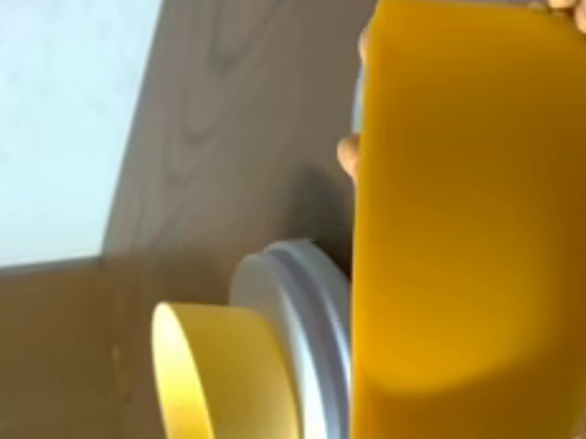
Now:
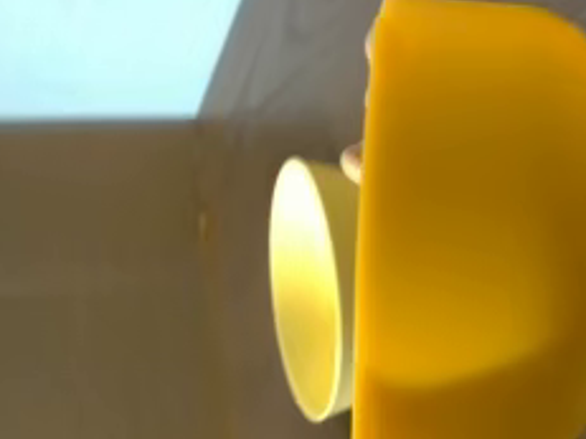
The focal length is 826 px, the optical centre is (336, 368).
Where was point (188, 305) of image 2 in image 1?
[109, 435]
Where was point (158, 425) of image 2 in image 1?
out of view
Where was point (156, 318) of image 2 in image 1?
out of view
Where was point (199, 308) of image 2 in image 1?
[120, 436]
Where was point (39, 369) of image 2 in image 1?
out of view
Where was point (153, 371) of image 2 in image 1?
out of view
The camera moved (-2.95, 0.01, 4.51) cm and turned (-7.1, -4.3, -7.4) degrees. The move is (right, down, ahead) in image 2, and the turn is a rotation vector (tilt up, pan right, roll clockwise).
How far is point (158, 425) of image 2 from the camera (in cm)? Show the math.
In image 1: out of view, so can't triangulate
Depth by eye ≈ 113.8 cm
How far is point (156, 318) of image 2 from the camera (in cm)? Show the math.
In image 1: out of view, so can't triangulate
Depth by eye ≈ 114.1 cm
